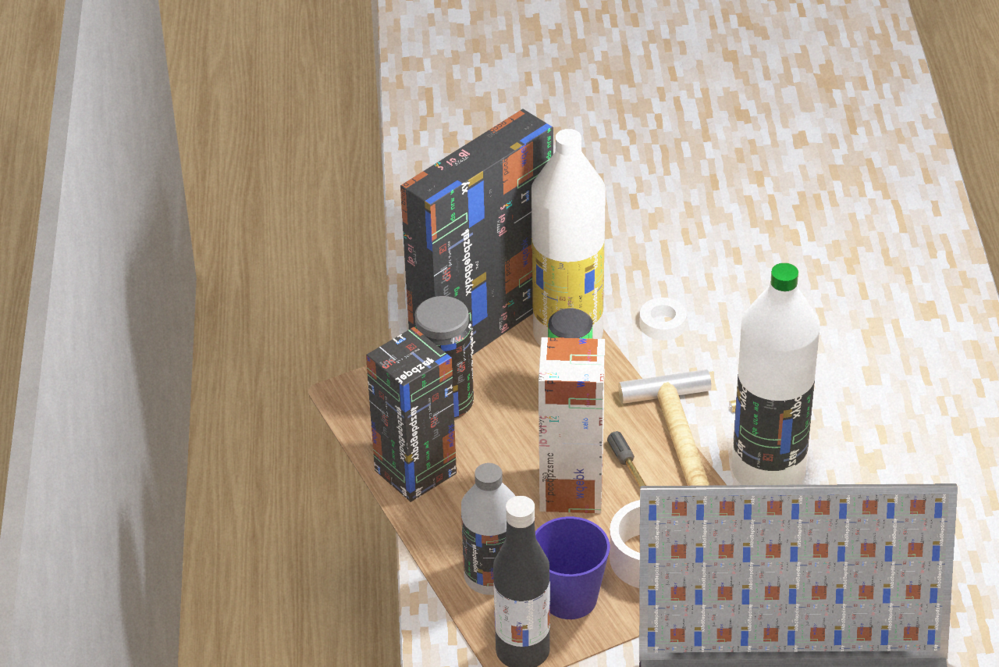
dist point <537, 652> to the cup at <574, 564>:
0.13 metres
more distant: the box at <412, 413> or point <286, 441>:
Point <286, 441>
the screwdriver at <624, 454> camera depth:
2.90 metres
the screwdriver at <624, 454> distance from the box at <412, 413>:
0.28 metres
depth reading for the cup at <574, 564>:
2.77 metres
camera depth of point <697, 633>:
2.68 metres
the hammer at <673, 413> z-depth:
2.94 metres
